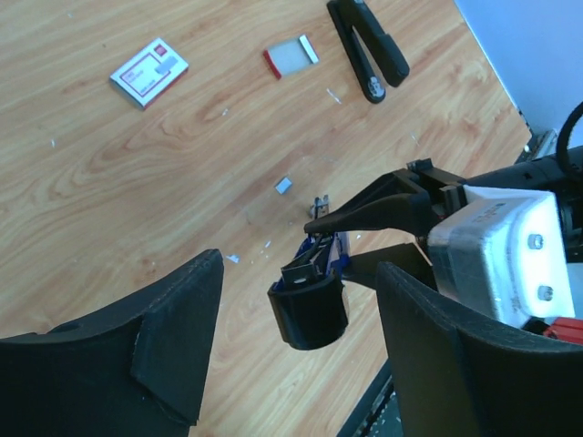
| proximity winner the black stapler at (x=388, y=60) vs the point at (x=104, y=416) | point at (x=104, y=416) |
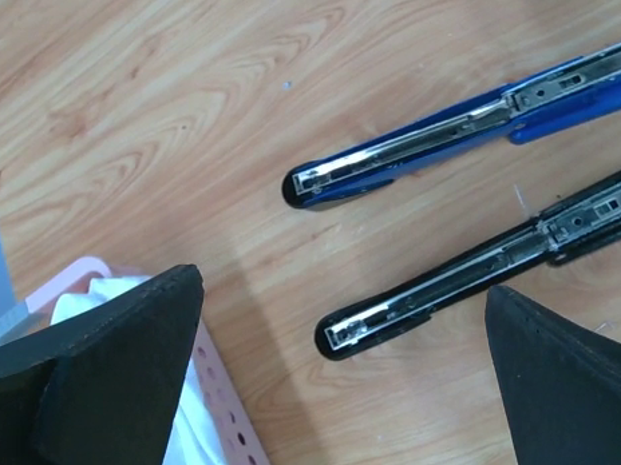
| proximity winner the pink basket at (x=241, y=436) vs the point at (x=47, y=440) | point at (x=47, y=440) |
